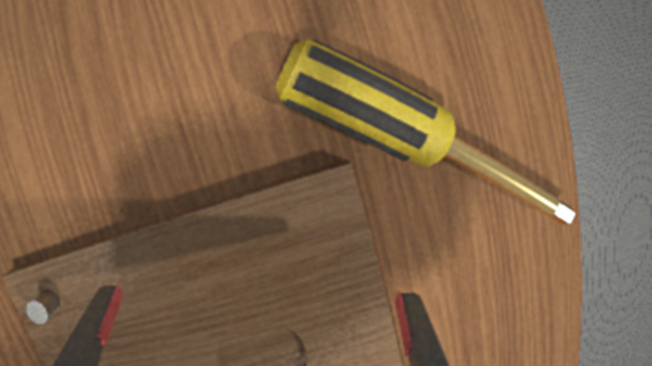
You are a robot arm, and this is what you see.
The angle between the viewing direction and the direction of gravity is 12°.
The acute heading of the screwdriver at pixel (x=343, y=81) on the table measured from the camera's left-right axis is 25°.
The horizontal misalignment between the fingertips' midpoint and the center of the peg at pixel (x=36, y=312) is 8.7cm.
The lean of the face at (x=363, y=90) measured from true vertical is 83°.
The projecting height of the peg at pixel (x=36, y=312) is 1.2cm.
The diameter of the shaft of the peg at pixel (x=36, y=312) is 1.0cm.
